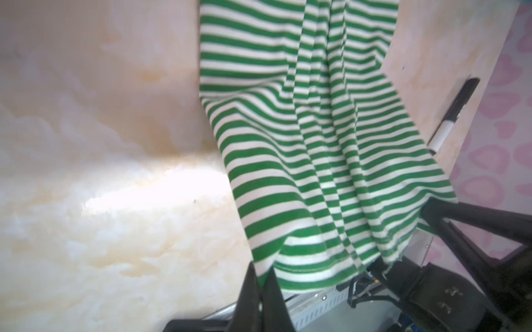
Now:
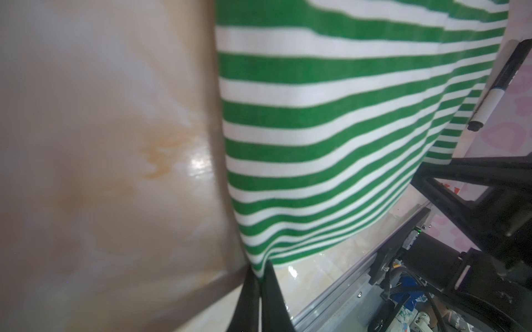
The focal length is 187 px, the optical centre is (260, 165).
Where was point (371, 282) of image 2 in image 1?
[338, 289]
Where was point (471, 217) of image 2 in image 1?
moved
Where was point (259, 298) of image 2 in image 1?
on the gripper
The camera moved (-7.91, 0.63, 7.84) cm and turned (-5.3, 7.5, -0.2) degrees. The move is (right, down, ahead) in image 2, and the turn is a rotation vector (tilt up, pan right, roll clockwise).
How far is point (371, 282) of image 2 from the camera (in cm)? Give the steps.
Same point in image 1: (338, 289)
Lens distortion: small, but non-square pixels can throw off triangulation
Estimated depth ≈ 28.5 cm
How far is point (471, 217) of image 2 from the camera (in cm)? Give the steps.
Same point in image 1: it moved, so can't triangulate
Estimated depth ≈ 14.9 cm
